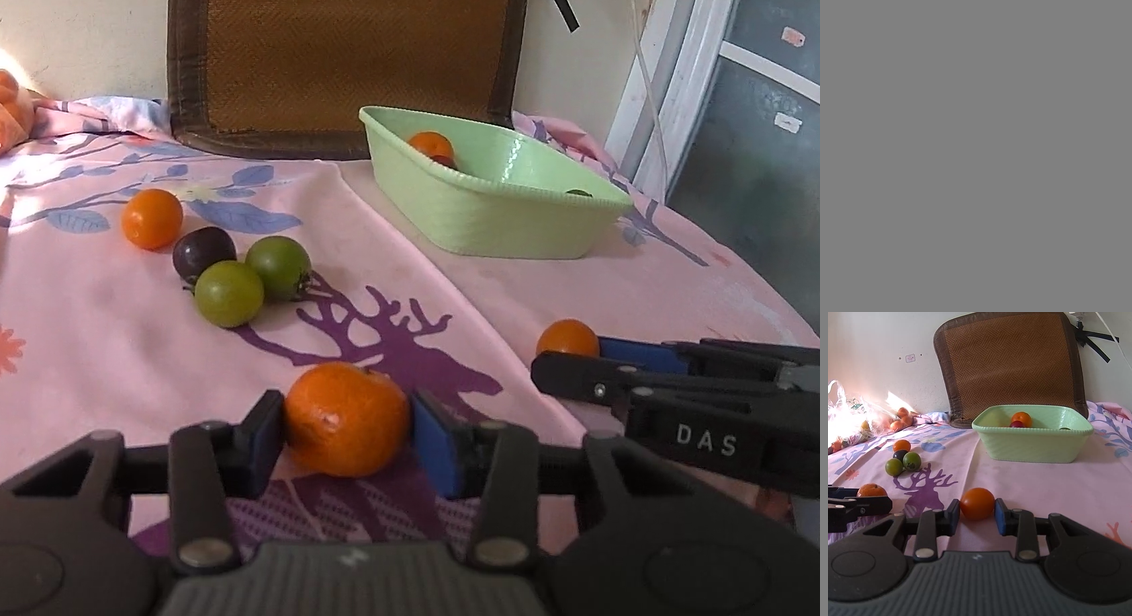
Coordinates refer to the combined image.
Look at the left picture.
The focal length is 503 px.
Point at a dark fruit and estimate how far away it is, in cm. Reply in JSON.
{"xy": [202, 253], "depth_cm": 21.4}
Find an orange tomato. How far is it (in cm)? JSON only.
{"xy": [151, 219], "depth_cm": 23.0}
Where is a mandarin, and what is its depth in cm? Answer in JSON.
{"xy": [346, 417], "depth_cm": 13.1}
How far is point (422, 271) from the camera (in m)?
0.273
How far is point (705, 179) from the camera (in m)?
0.578
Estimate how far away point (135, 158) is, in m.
0.350
